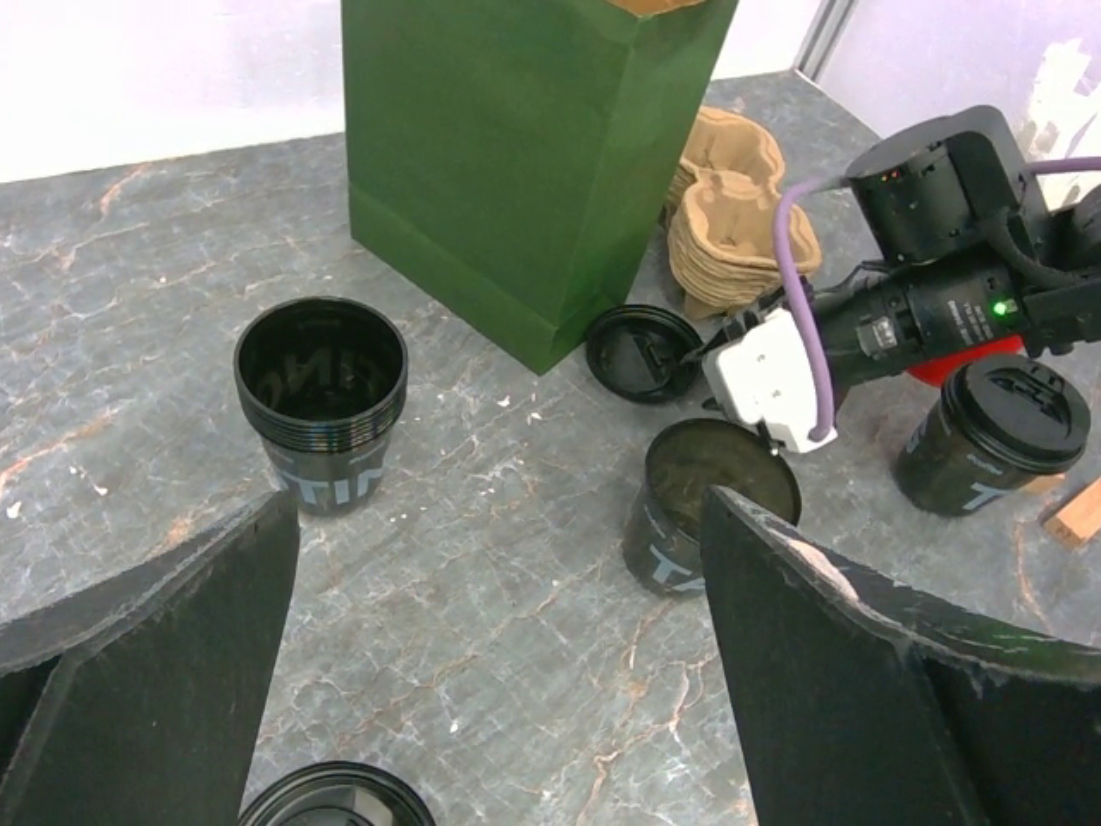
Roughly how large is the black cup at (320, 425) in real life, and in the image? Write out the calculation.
Physical size ~ 12.7 cm
Edge pixels: (320, 298), (320, 513)
Size in pixels = 513 - 298 = 215 px
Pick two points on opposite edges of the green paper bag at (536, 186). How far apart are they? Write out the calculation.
Physical size ~ 23.7 cm
Edge pixels: (350, 186), (666, 186)
Size in pixels = 666 - 350 = 316 px
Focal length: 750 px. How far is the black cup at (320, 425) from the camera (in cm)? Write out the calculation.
Distance = focal length * physical size / size in pixels = 750 * 12.7 / 215 = 44.3 cm
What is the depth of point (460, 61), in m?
0.43
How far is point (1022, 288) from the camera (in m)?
0.34
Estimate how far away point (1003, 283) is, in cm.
34.9
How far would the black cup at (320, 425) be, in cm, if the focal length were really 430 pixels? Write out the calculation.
Distance = focal length * physical size / size in pixels = 430 * 12.7 / 215 = 25.4 cm
